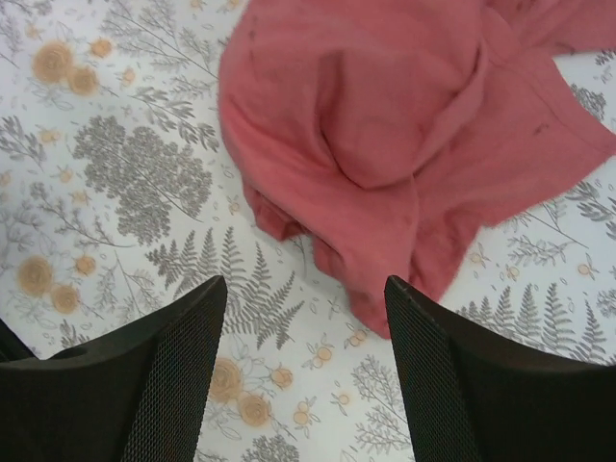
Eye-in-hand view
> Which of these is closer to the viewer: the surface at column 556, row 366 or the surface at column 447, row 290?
The surface at column 556, row 366
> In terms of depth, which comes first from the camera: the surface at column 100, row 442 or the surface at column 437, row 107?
The surface at column 100, row 442
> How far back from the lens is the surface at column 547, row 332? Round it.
12 inches
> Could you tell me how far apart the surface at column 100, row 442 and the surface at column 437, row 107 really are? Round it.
12 inches
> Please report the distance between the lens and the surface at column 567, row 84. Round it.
13 inches
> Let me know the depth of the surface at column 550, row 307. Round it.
12 inches
